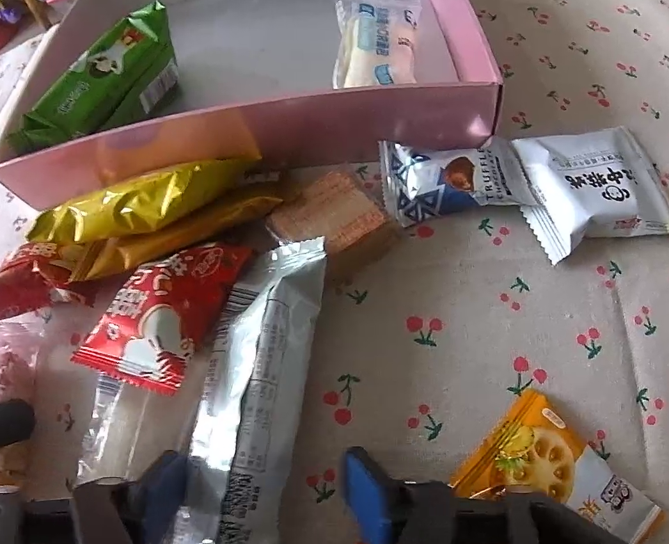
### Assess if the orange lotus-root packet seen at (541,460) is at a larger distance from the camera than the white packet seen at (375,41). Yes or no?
no

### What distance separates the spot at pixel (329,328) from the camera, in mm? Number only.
185

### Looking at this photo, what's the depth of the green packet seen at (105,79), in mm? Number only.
209

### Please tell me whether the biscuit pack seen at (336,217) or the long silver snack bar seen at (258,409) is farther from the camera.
biscuit pack

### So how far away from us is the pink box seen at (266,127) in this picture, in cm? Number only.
19.7

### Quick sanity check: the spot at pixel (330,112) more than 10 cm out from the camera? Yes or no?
yes

